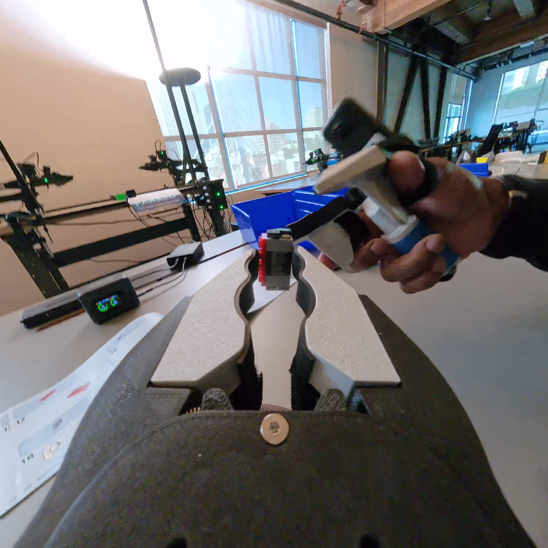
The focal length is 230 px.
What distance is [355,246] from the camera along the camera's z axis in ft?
0.730

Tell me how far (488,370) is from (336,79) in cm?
516.9

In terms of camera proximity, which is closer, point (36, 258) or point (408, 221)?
point (408, 221)

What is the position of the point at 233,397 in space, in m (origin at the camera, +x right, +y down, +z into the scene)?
(-0.036, 0.109, 0.204)

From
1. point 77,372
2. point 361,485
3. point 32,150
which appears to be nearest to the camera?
point 361,485

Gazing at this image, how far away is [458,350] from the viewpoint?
0.224 meters

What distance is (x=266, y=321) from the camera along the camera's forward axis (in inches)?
12.53

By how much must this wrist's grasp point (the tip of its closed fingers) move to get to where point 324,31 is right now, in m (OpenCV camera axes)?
(0.797, -3.825, 3.486)

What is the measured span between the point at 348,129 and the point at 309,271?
213 mm

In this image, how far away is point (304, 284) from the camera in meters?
0.101

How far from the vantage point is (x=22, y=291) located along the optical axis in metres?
1.925

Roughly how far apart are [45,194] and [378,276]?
2625mm

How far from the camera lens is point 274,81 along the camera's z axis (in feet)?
10.796

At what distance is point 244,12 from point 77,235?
3219 millimetres

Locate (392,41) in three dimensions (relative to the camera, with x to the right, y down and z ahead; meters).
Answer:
(2.207, -4.348, 4.300)

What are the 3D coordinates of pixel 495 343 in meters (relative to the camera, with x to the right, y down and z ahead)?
(0.216, 0.068, 0.225)

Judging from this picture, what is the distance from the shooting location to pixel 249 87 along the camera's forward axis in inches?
120.50

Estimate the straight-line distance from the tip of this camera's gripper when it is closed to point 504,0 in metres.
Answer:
8.119

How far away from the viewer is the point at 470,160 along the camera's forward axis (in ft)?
4.530

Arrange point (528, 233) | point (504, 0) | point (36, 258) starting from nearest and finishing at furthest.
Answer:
1. point (528, 233)
2. point (36, 258)
3. point (504, 0)

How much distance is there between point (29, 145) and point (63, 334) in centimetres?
235.0

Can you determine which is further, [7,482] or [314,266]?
[7,482]

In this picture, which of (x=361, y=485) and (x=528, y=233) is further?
(x=528, y=233)

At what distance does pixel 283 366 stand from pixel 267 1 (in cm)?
439.3

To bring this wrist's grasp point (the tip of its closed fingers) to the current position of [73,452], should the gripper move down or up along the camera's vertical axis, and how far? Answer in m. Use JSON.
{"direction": "down", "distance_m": 0.055}

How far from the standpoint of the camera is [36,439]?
0.212m

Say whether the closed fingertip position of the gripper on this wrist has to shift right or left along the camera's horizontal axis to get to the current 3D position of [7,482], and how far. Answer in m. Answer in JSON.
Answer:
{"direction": "left", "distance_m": 0.212}
